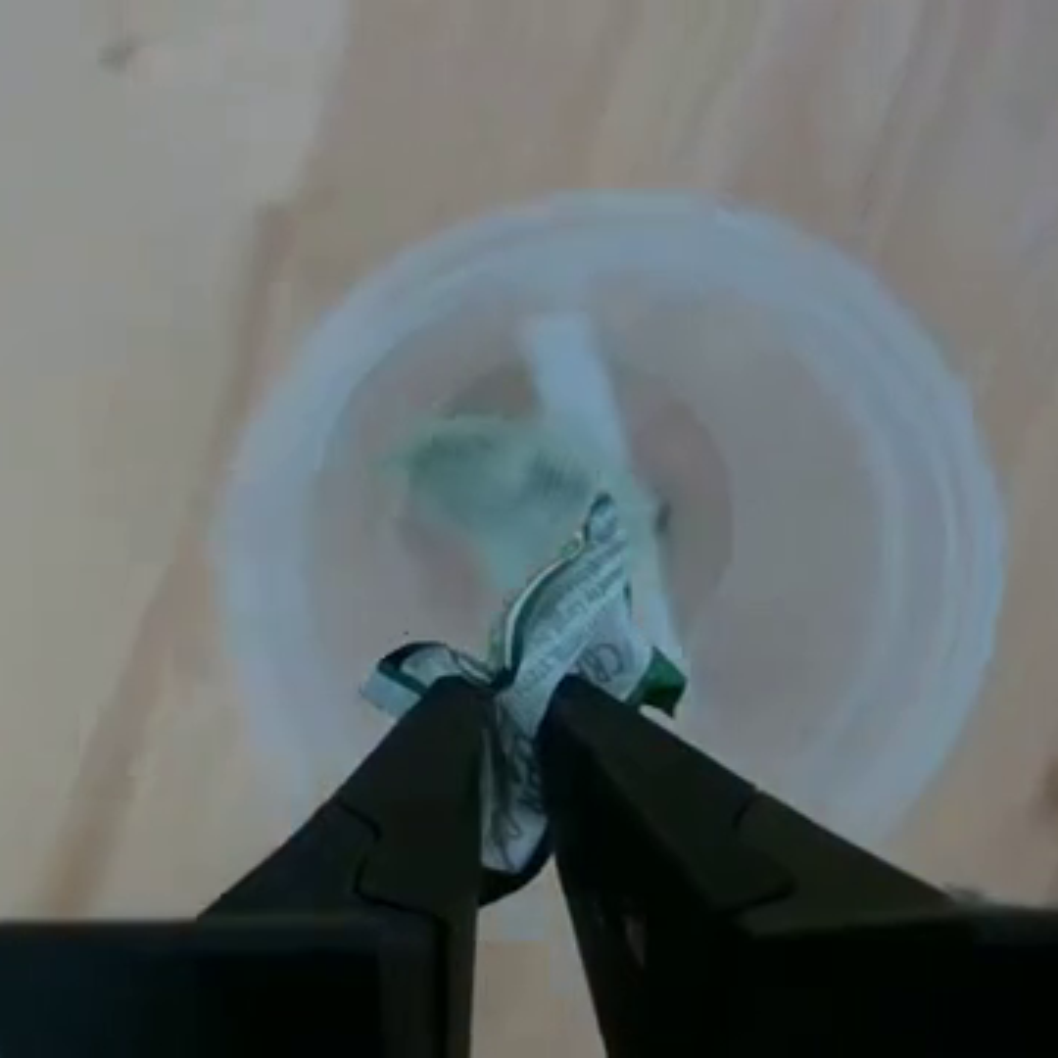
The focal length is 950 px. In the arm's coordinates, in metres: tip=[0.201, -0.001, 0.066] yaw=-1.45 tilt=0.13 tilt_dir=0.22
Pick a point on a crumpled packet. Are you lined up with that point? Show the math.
Crumpled packet: pixel (562, 653)
Going straight down, the gripper lands at: (475, 548)
Gap right in the picture: about 0.007 m
Gap up in the picture: about 0.007 m (measured parallel to the ground, though from here the point appears below the landing spot)
Picture right, in the arm's axes = (cos(yaw), sin(yaw)) = (cos(-1.45), sin(-1.45)) = (0.121, -0.993)
Picture up, in the arm's axes = (-sin(yaw), cos(yaw)) = (0.993, 0.121)
Move = gap right * picture right + gap up * picture up = 0.007 * (0.121, -0.993) + 0.007 * (0.993, 0.121) = (0.008, -0.006) m
Target = tip + move = (0.201, -0.001) + (0.008, -0.006) = (0.209, -0.007) m
Distance to move = sqrt(0.008^2 + (-0.006)^2) = 0.010 m
Lined up (within 0.02 m)? 0.010 < 0.02, so yes
